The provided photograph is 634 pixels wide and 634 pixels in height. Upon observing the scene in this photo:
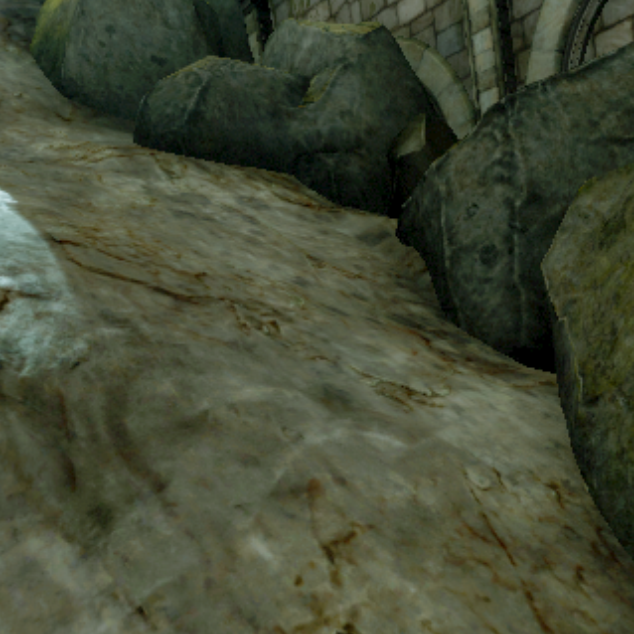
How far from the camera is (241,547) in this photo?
2536 millimetres

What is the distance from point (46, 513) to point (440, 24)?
983 cm

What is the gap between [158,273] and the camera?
4576 millimetres

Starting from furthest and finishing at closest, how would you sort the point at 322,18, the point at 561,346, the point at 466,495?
the point at 322,18
the point at 561,346
the point at 466,495

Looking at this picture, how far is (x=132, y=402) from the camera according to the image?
3.20m

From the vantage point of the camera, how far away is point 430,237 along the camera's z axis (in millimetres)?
6515

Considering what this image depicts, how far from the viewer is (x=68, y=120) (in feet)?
30.7

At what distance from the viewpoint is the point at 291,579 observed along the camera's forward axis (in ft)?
7.95

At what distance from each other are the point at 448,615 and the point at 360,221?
5.65 metres

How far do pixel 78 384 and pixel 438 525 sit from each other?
1.86m

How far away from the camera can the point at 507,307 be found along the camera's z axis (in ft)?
17.4

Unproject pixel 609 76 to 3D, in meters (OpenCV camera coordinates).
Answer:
(2.64, -2.11, 5.80)

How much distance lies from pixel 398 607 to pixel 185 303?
8.12 feet

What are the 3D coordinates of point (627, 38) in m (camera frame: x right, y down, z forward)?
(3.98, -3.47, 8.27)

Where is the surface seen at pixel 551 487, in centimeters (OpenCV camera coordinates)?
(126, 92, 319)

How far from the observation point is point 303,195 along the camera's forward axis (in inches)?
324

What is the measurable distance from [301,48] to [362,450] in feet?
28.1

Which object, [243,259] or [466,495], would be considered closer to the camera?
[466,495]

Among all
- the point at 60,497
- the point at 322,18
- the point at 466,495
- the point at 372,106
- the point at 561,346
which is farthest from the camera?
the point at 322,18

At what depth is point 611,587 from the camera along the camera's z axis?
2.61m

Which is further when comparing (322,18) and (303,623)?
(322,18)

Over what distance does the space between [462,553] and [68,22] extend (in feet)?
32.8

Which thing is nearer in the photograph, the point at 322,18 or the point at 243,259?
the point at 243,259
